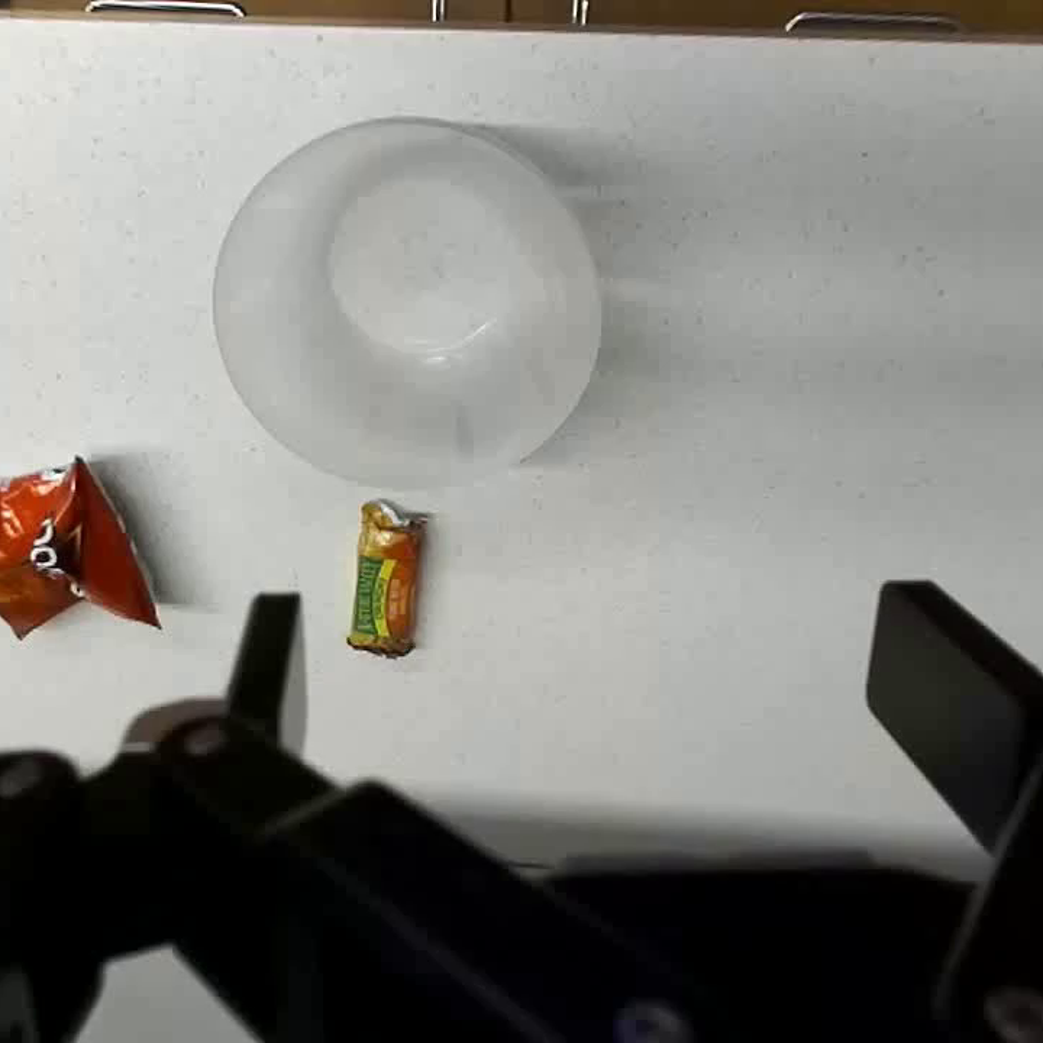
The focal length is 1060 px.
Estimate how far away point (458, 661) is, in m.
0.754
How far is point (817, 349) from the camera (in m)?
0.607
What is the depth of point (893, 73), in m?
0.529
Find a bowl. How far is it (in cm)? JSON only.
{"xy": [271, 319], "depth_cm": 57.0}
